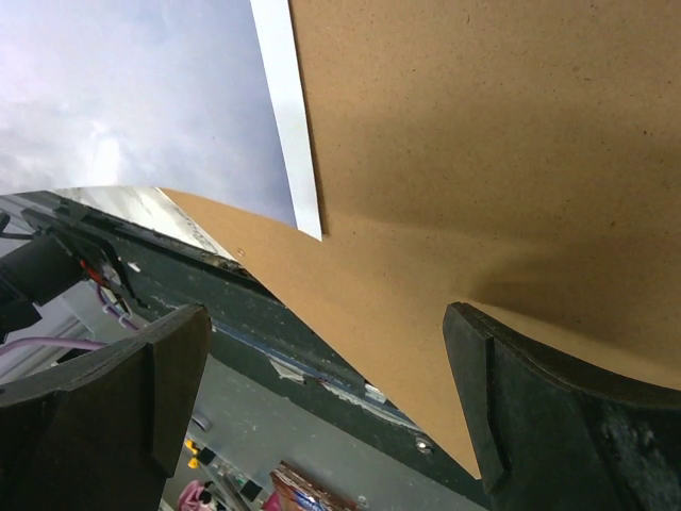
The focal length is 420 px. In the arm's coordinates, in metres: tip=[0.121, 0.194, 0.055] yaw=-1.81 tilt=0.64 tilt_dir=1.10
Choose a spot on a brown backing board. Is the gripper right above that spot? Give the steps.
Brown backing board: pixel (497, 138)
Going straight down, the gripper lands at: (383, 254)
Error right in the image ≈ 0.034 m
Error up in the image ≈ 0.061 m
Image right, in the arm's axes = (cos(yaw), sin(yaw)) = (cos(-1.81), sin(-1.81)) = (-0.237, -0.972)
Image up, in the arm's axes = (-sin(yaw), cos(yaw)) = (0.972, -0.237)
Move = error right × image right + error up × image up = 0.034 × (-0.237, -0.972) + 0.061 × (0.972, -0.237) = (0.051, -0.048) m
Goal = tip + move = (0.121, 0.194) + (0.051, -0.048) = (0.172, 0.146) m
Length of the move = √(0.051² + (-0.048)²) = 0.070 m
Lined up (within 0.02 m)? 0.070 ≥ 0.02, so no
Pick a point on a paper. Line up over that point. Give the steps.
Paper: pixel (131, 93)
Going straight down, the gripper lands at: (383, 254)
Error right in the image ≈ -0.150 m
Error up in the image ≈ 0.036 m
Image right, in the arm's axes = (cos(yaw), sin(yaw)) = (cos(-1.81), sin(-1.81)) = (-0.237, -0.972)
Image up, in the arm's axes = (-sin(yaw), cos(yaw)) = (0.972, -0.237)
Move = error right × image right + error up × image up = -0.150 × (-0.237, -0.972) + 0.036 × (0.972, -0.237) = (0.071, 0.137) m
Goal = tip + move = (0.121, 0.194) + (0.071, 0.137) = (0.192, 0.331) m
Length of the move = √(0.071² + 0.137²) = 0.154 m
Lined up to begin with (within 0.02 m)? 0.154 ≥ 0.02, so no
